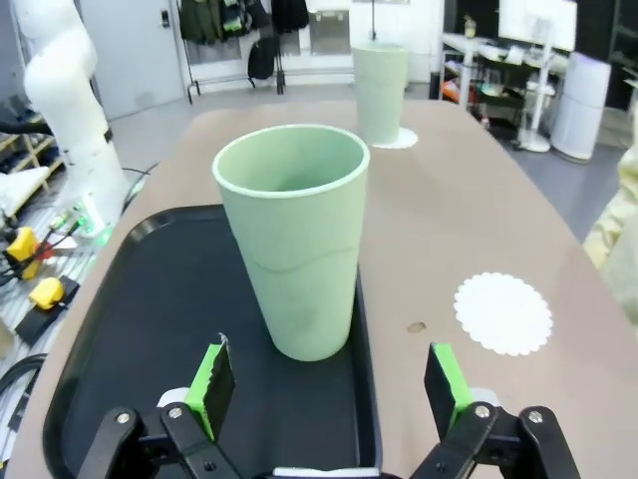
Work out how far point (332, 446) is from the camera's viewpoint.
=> About 22.1 centimetres
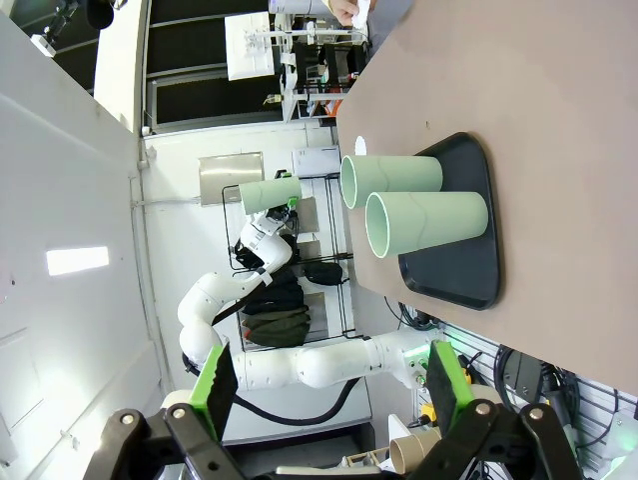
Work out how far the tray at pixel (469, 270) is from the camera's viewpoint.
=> About 53.6 centimetres
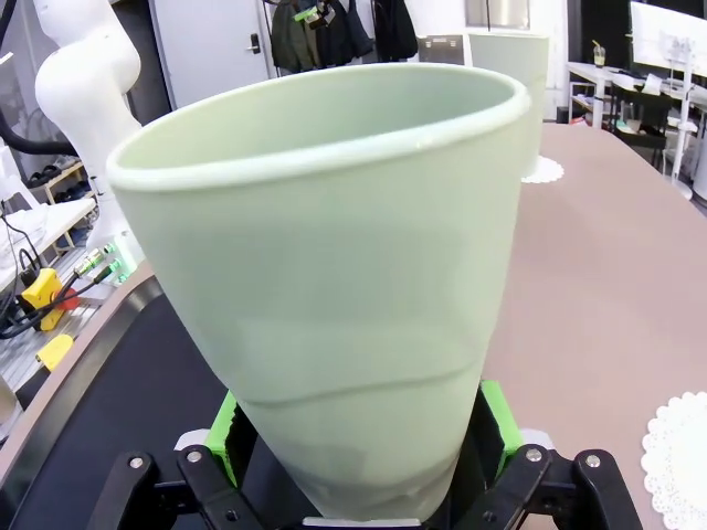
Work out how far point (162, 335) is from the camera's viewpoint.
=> About 26.9 centimetres
